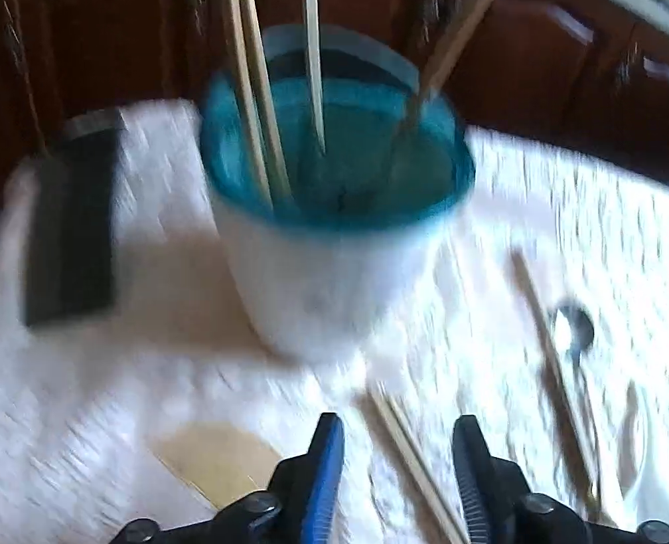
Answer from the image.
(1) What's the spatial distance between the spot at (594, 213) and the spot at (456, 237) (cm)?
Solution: 15 cm
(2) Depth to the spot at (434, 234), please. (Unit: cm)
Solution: 15 cm
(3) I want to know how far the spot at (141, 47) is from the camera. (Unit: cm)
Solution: 62 cm
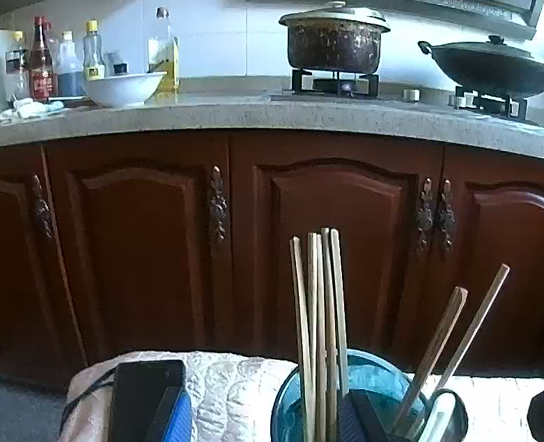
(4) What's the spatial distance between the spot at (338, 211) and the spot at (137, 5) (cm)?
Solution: 98 cm
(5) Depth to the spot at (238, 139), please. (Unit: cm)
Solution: 79 cm
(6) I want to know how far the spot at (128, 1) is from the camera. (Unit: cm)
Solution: 123 cm
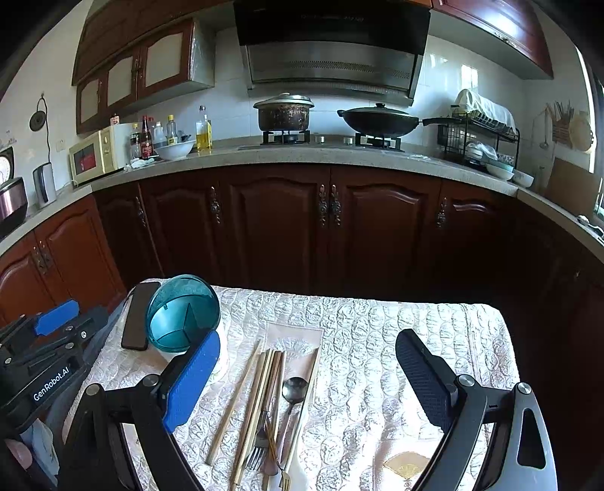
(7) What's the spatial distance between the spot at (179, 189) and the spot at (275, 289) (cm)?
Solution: 59 cm
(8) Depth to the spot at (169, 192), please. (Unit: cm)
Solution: 80 cm
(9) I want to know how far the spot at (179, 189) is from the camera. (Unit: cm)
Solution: 79 cm
